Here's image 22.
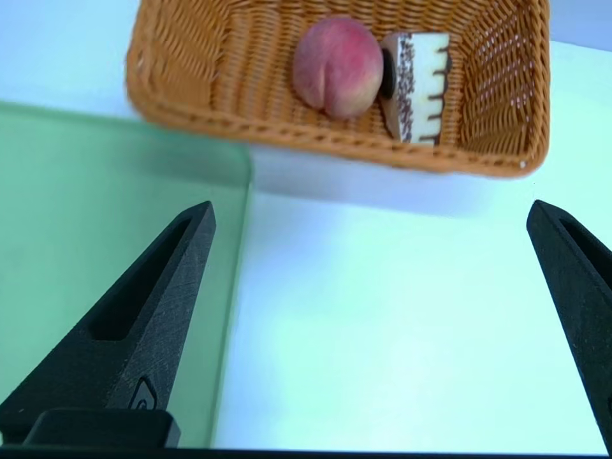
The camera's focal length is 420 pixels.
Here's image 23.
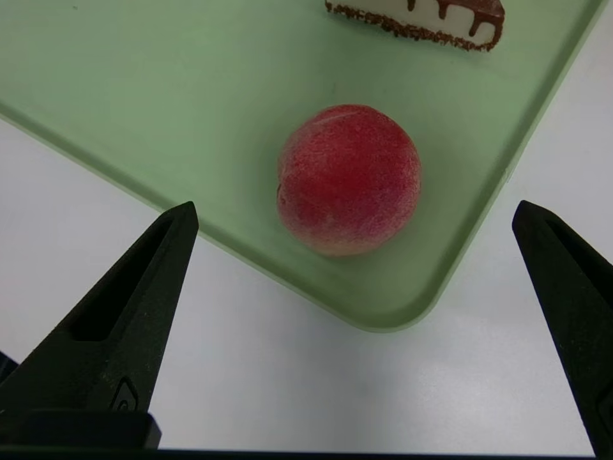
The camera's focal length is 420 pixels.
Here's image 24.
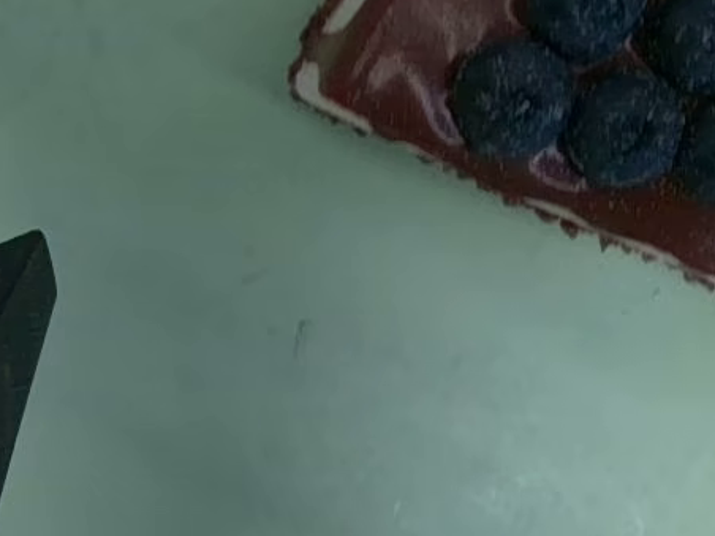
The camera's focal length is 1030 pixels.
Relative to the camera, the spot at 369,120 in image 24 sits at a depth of 142 millimetres.
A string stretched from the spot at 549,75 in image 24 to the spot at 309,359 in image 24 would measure 78 millimetres.
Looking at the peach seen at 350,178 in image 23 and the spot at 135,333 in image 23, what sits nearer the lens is the spot at 135,333 in image 23.
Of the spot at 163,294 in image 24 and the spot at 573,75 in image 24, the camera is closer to the spot at 573,75 in image 24.
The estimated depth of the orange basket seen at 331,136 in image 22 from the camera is 272 millimetres.
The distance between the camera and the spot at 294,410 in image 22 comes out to 313 millimetres.
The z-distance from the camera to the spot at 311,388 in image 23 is 245 millimetres.
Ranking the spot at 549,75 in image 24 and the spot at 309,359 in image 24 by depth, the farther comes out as the spot at 309,359 in image 24.
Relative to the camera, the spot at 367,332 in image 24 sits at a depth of 192 millimetres.
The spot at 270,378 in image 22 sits 317 millimetres from the camera.
